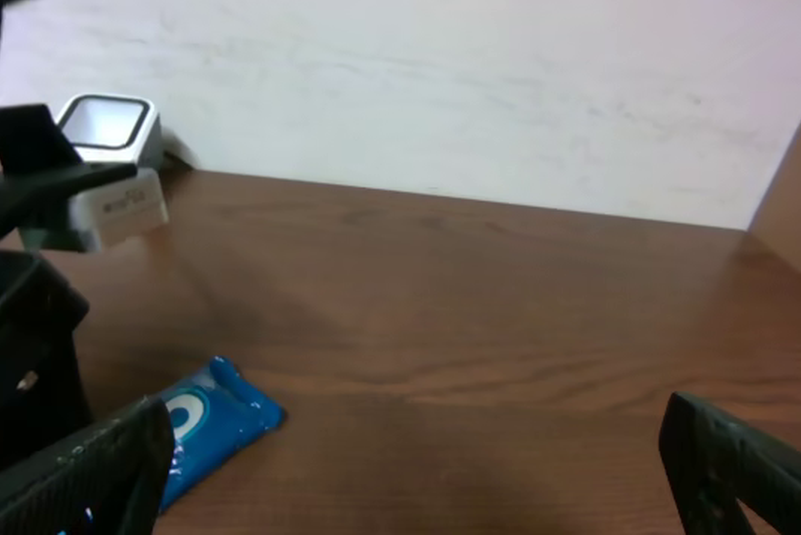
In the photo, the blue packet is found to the left of the gripper.
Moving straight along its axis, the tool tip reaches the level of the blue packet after 5.3 inches.
